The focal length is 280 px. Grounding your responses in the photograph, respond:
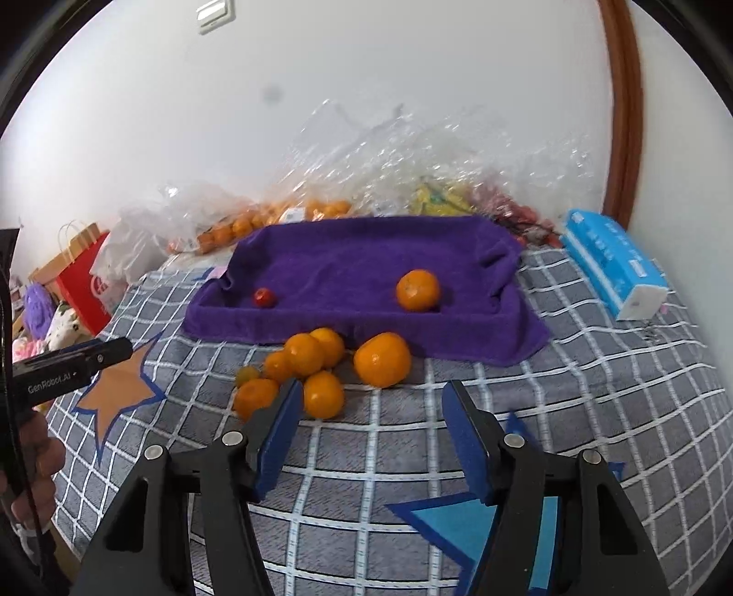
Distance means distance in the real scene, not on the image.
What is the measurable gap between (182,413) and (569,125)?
0.730 meters

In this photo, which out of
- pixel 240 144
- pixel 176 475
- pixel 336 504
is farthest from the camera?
pixel 240 144

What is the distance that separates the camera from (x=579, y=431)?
154mm

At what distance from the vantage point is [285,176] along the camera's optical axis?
1.444 ft

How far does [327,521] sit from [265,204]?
50.8cm

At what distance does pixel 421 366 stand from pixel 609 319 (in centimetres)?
22.0

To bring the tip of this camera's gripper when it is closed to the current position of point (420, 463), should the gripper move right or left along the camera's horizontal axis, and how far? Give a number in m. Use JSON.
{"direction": "right", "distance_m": 0.031}

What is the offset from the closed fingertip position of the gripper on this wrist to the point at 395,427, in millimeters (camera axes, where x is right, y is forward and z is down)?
(16, 64, 47)

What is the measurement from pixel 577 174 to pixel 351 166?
0.398 meters

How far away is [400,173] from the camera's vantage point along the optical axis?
0.407m

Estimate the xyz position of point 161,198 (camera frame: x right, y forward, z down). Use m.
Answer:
(-0.352, 0.347, -0.191)

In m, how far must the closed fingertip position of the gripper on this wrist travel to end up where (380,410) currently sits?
0.086

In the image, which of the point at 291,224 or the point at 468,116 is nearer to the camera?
the point at 468,116

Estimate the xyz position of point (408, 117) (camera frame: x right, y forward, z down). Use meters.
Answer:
(0.064, 0.404, -0.339)

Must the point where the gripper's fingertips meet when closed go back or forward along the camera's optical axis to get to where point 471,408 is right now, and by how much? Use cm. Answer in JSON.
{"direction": "back", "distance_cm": 4.0}

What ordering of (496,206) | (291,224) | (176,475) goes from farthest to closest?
(291,224), (496,206), (176,475)

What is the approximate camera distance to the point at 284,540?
0.128 meters

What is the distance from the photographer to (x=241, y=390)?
19.8cm

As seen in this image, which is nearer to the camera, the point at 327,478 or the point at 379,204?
the point at 327,478

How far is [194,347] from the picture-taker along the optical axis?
0.907 feet

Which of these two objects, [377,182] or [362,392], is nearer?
[362,392]

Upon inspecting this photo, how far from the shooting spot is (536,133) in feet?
1.252

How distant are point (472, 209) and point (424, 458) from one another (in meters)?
0.345

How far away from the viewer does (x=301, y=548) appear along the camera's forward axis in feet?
0.408

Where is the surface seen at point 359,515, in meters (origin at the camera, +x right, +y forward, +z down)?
(-0.008, 0.142, 0.125)

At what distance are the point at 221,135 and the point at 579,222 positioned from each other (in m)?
0.651

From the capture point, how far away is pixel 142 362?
260 mm
